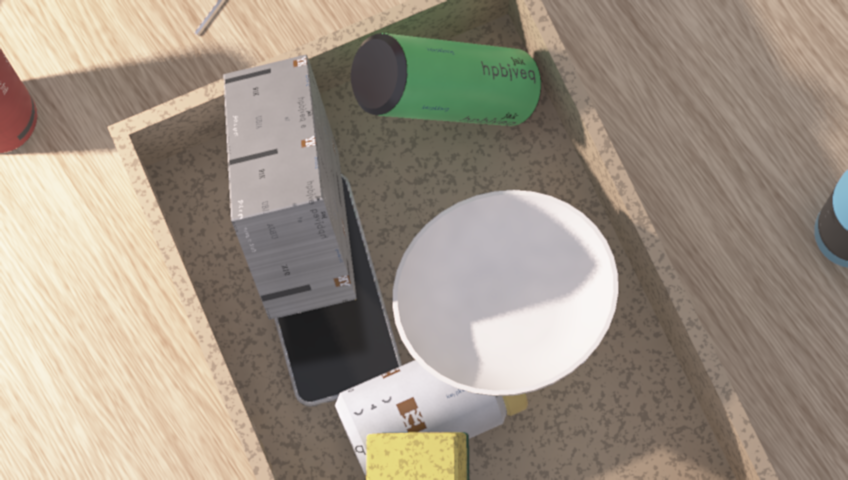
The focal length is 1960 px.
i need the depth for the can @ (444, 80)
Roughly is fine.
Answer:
1.3 meters.
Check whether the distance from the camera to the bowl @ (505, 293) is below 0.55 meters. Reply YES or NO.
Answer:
NO
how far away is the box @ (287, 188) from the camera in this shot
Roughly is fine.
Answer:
1.2 meters or so.
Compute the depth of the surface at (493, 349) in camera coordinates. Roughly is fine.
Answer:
Approximately 1.3 meters.
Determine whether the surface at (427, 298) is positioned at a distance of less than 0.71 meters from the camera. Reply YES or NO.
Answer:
NO
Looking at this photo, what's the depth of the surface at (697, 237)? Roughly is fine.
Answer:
Estimated at 1.4 meters.
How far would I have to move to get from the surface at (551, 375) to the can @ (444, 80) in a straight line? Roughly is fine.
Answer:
Approximately 0.2 meters.
